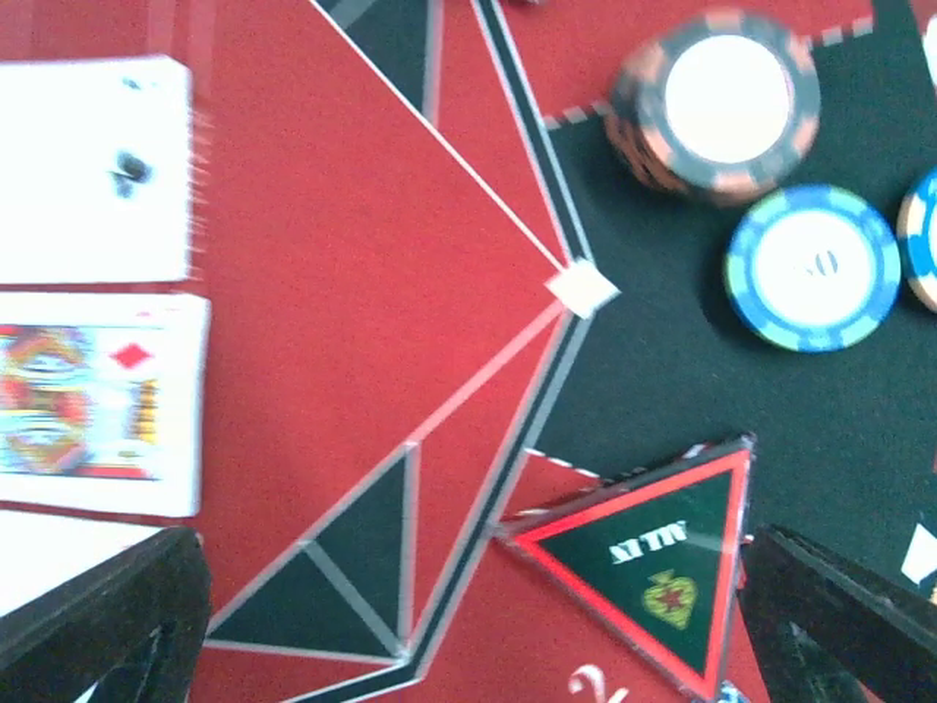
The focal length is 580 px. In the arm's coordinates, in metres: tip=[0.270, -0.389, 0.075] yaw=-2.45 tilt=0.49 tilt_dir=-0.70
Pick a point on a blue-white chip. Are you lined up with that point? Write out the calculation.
Blue-white chip: pixel (811, 259)
Spot straight below the gripper: (492, 495)
Gap right in the picture ≈ 0.078 m
Gap up in the picture ≈ 0.059 m
Picture right, in the arm's axes = (cos(yaw), sin(yaw)) = (cos(-2.45), sin(-2.45)) = (-0.770, -0.638)
Picture up, in the arm's axes = (-sin(yaw), cos(yaw)) = (0.638, -0.770)
Move = gap right · picture right + gap up · picture up = 0.078 · (-0.770, -0.638) + 0.059 · (0.638, -0.770) = (-0.022, -0.095) m
Goal = tip + move = (0.270, -0.389) + (-0.022, -0.095) = (0.248, -0.484) m
Distance to move = √((-0.022)² + (-0.095)²) = 0.098 m
Lined up (within 0.02 m)? 0.098 ≥ 0.02, so no
